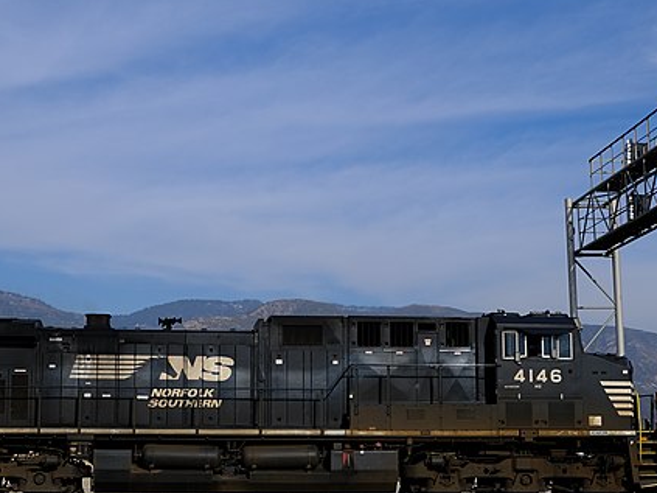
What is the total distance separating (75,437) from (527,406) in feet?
27.4

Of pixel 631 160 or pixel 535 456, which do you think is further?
pixel 631 160

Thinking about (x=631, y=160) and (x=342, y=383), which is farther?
(x=631, y=160)

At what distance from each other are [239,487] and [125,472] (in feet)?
6.91

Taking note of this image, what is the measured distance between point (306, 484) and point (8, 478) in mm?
5396

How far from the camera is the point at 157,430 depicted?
2235cm

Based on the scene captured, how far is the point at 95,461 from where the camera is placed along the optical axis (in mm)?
22013

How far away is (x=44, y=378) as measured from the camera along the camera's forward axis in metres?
23.1

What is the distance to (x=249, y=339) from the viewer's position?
23.5 meters

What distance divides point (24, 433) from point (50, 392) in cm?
115

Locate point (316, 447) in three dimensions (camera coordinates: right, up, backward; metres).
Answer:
(-0.23, -3.72, -22.44)

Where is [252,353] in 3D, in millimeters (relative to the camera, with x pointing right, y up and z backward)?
(-1468, -2076, -23403)

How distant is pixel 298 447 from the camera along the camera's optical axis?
73.5 ft

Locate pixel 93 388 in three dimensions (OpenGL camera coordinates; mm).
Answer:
(-4458, -2690, -23158)

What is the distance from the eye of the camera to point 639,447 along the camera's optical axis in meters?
22.5

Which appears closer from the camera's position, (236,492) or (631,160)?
(236,492)

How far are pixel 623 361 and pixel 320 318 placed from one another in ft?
20.0

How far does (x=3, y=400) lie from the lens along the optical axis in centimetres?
2280

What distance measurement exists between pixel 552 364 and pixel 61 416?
9.39 metres

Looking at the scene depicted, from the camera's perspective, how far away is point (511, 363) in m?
23.2

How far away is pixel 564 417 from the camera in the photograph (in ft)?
73.5
